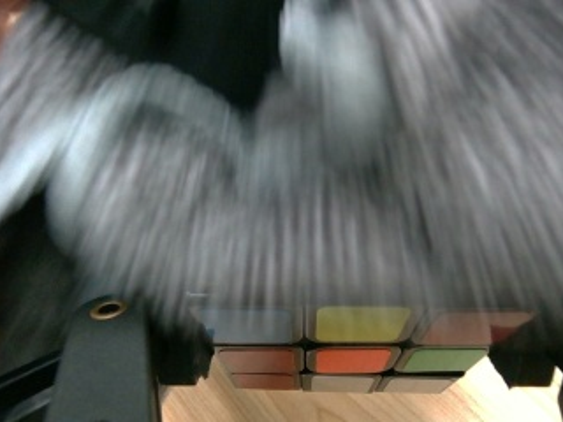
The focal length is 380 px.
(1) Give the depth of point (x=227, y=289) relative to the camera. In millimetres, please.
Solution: about 68 mm
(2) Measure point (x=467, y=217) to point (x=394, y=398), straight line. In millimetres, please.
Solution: about 117 mm
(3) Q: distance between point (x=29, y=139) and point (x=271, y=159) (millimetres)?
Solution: about 46 mm
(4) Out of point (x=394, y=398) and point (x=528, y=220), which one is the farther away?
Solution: point (x=394, y=398)
